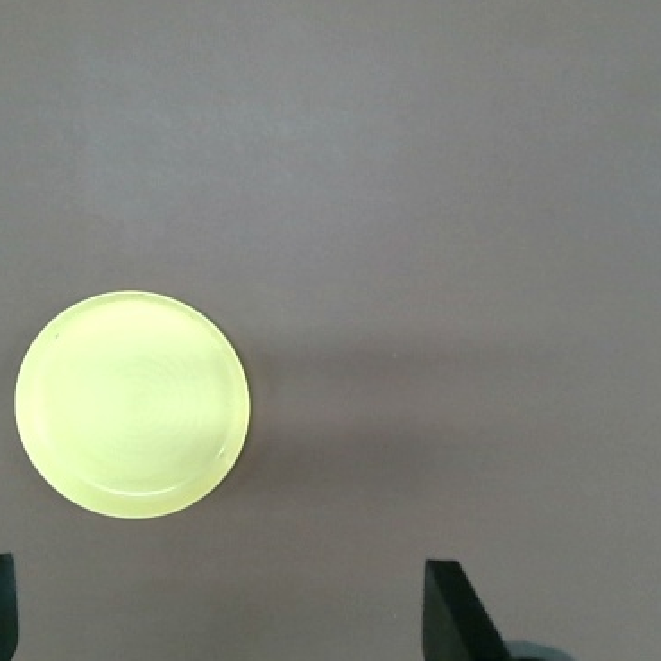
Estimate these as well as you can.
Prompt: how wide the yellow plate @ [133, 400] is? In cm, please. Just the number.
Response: 18.7

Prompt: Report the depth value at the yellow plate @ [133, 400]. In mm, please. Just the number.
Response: 564

